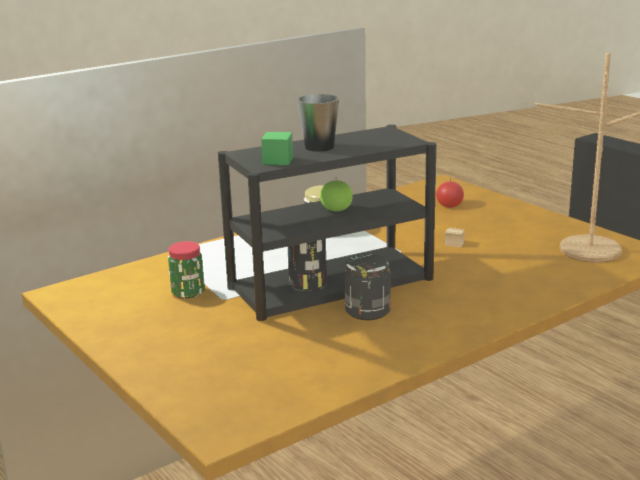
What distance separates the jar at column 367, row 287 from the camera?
I'd say 165 centimetres.
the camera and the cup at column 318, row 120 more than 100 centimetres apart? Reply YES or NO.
YES.
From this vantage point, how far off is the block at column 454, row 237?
That's 198 centimetres.
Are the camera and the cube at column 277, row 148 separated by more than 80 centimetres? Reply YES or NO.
YES.
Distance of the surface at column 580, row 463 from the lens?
Looks like 257 centimetres.
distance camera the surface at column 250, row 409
Roughly 141 centimetres.
